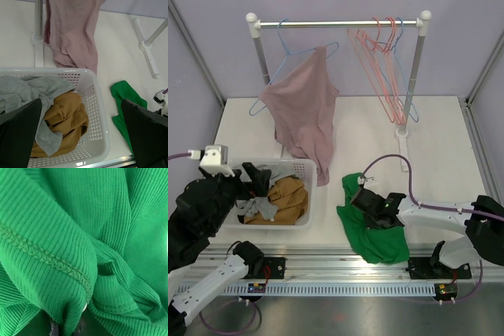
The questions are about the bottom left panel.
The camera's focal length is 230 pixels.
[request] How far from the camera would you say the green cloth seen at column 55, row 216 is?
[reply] 10.5 cm
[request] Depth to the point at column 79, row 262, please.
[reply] 10.3 cm
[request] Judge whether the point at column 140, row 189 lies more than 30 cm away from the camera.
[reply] nope
